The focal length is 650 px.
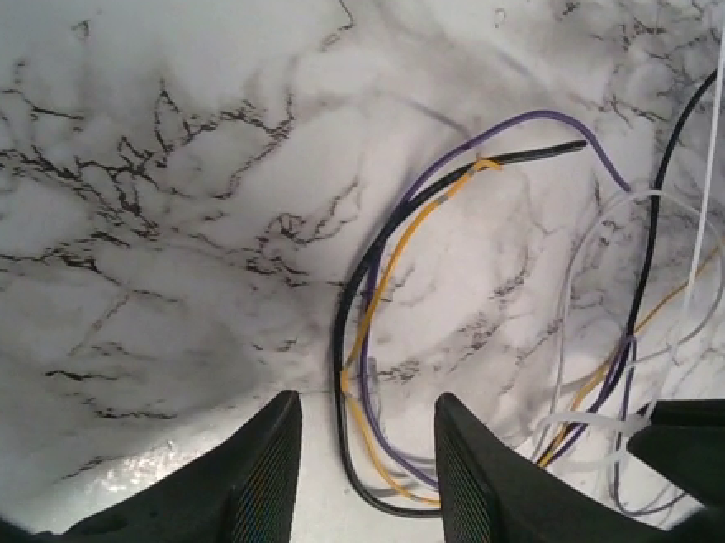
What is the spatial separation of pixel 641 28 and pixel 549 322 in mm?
105

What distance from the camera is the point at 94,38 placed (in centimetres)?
11.6

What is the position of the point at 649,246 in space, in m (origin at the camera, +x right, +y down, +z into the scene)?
(0.116, -0.010, 0.259)

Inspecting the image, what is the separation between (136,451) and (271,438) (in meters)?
0.04

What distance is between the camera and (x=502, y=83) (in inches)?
7.28

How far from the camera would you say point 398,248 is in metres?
0.17

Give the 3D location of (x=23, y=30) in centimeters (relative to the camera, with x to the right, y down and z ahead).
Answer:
(-5.5, -3.9, 10.9)

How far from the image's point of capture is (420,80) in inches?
6.52

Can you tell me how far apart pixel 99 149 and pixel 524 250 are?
5.29 inches

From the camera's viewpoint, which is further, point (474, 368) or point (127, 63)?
point (474, 368)

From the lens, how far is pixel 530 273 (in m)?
0.21

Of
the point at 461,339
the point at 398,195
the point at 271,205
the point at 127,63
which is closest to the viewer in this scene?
the point at 127,63

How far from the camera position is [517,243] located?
0.21 meters

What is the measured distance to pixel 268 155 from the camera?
143mm

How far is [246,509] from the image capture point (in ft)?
0.28

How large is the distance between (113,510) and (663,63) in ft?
0.78

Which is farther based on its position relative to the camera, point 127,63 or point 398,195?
point 398,195

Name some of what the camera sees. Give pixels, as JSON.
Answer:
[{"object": "zip tie", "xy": [712, 142]}]
